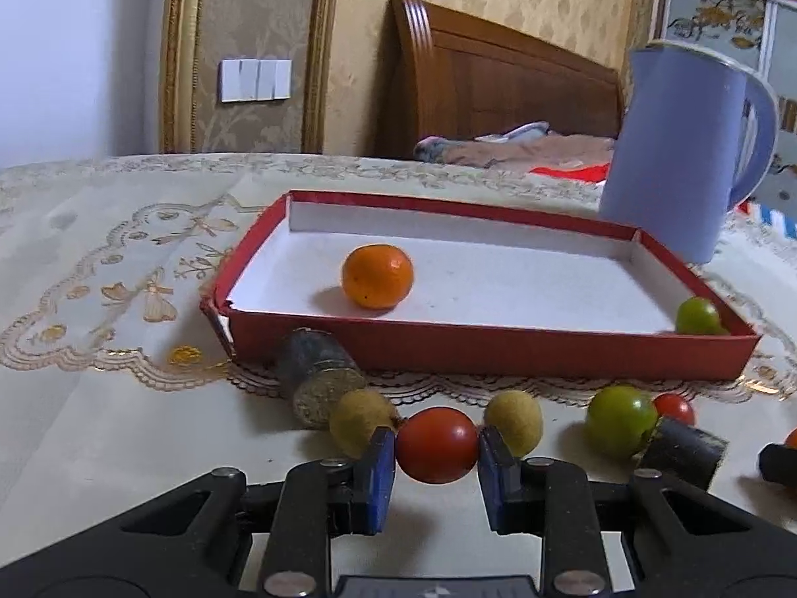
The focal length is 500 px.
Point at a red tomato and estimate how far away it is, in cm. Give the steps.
Pixel: (438, 444)
Edges: (437, 407), (437, 484)
Size in the image = 484 − 407 = 77 px
Physical size ≈ 2.4 cm
Depth = focal length × physical size / size in the image = 500 × 2.4 / 77 = 15.6 cm
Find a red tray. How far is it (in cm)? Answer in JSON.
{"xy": [507, 347], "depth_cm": 24.4}
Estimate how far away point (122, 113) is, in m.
0.784
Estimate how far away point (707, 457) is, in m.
0.175
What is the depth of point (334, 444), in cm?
20.1
